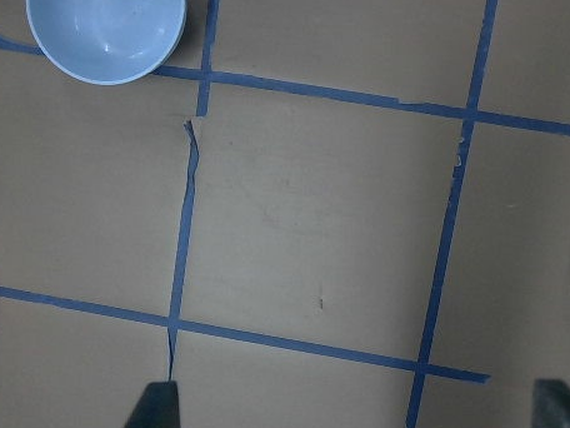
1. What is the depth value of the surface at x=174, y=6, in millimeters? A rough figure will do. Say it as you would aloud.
Five hundred five millimetres
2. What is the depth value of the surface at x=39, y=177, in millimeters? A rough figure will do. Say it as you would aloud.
Five hundred sixty-five millimetres
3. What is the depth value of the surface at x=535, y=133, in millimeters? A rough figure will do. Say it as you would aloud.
Five hundred one millimetres
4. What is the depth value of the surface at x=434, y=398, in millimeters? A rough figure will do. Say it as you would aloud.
Five hundred fifty-four millimetres
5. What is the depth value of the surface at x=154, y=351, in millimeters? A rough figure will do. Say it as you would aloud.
Five hundred eighty-one millimetres
